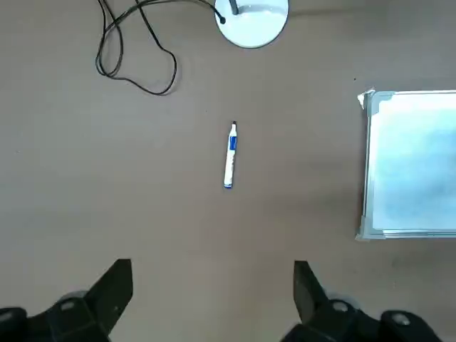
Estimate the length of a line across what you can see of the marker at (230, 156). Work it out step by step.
Actual span ~ 13.6 cm
Opposite edges: (227, 188), (234, 121)
Span in the image = sqrt((234 - 227)**2 + (188 - 121)**2) = 67 px
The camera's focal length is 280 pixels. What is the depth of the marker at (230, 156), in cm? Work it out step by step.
Depth = focal length * actual span / span in the image = 280 * 13.6 / 67 = 56.8 cm
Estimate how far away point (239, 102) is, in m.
0.557
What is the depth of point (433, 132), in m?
0.540
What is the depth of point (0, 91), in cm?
57.3
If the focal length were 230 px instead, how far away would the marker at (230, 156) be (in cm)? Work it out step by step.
Depth = focal length * actual span / span in the image = 230 * 13.6 / 67 = 46.7 cm
